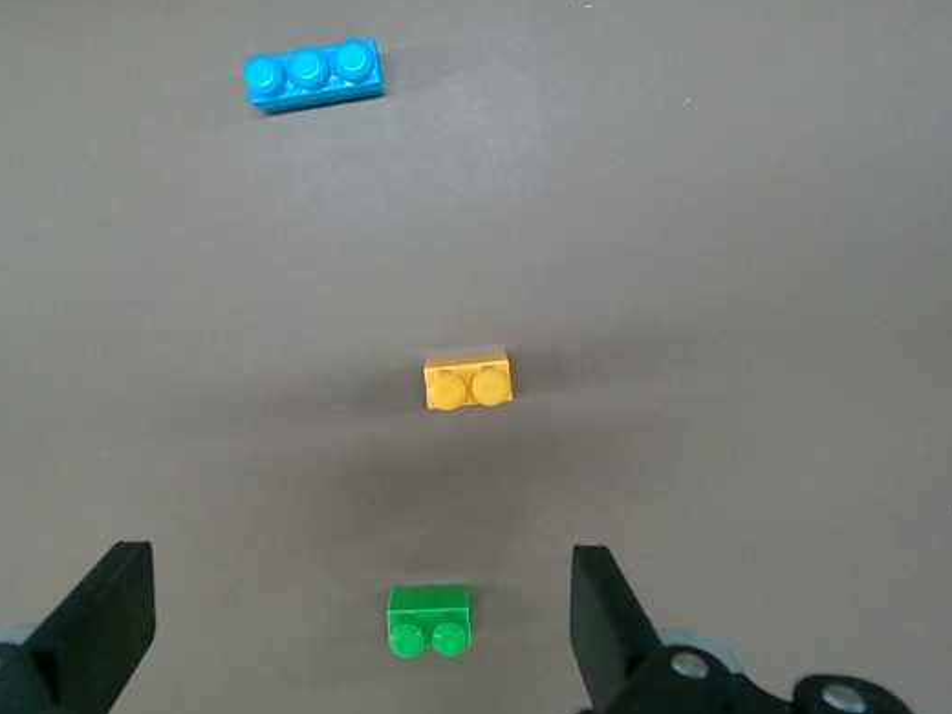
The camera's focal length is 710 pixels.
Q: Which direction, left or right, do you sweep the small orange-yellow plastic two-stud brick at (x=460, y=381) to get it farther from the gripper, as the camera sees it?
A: Right
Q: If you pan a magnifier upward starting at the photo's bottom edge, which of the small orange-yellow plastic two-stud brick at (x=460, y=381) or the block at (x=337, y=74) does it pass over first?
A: The small orange-yellow plastic two-stud brick
